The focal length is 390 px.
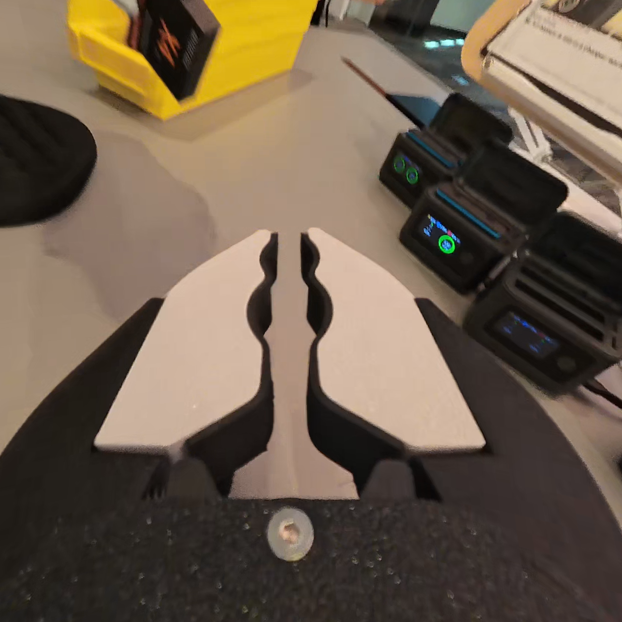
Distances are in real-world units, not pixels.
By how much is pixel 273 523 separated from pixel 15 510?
0.037 metres

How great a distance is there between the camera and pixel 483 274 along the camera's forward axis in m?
0.293

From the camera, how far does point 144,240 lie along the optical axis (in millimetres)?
242

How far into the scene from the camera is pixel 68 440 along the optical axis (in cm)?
6.6

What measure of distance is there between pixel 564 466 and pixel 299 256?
0.226 meters

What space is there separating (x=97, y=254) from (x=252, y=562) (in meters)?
0.222

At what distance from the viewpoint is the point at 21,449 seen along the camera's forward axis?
64 millimetres

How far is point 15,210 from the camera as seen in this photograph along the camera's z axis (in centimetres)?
21.2

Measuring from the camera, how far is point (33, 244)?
0.704ft

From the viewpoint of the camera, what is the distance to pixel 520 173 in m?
0.293

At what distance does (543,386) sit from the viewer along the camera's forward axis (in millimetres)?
268

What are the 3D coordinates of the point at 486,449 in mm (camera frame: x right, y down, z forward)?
(28, 21, 68)

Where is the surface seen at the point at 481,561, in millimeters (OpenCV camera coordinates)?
(20, 29, 53)

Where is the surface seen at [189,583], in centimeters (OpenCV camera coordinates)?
(-1.4, 3.1, 4.9)

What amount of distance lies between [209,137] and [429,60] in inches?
161.42

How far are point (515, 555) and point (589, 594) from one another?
1.0cm

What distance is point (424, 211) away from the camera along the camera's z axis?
29.8cm
